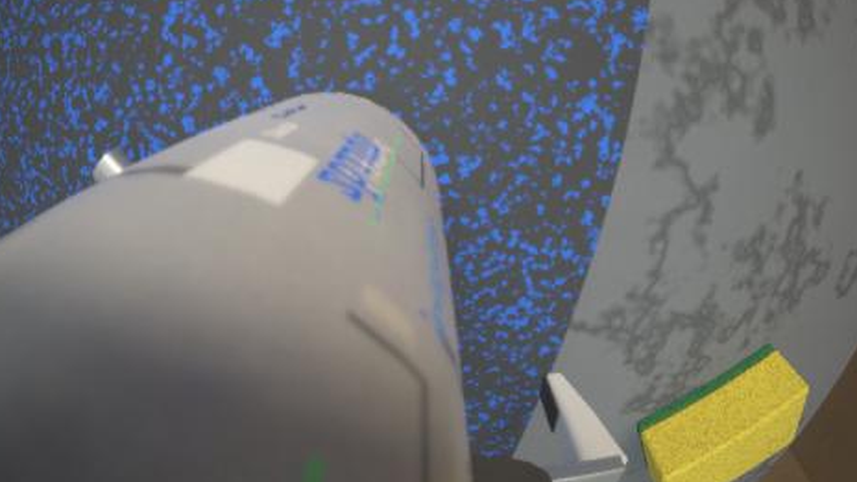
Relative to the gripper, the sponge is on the right.
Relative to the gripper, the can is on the left.
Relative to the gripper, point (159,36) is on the left.
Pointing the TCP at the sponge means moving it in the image down.
